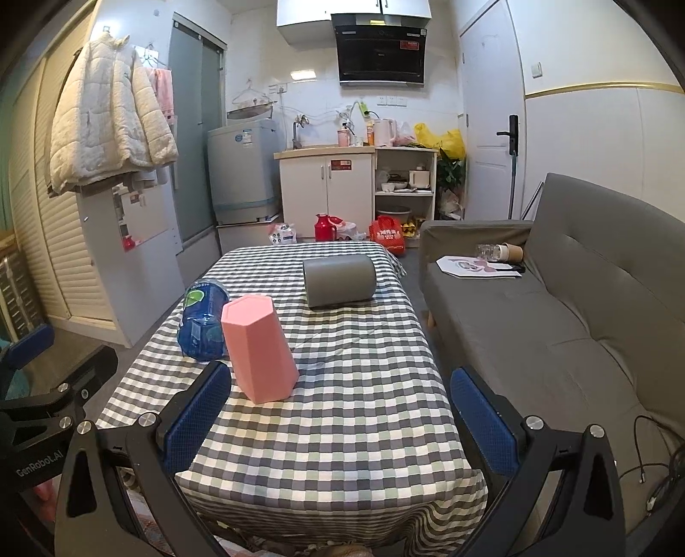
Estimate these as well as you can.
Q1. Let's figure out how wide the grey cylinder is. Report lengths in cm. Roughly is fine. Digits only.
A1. 7

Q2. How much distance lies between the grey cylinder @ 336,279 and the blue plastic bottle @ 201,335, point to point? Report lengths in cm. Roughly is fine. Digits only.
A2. 20

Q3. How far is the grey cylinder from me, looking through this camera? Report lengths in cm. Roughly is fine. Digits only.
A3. 37

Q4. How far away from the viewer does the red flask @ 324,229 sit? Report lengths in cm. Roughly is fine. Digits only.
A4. 166

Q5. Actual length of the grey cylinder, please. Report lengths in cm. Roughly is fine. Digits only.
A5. 10

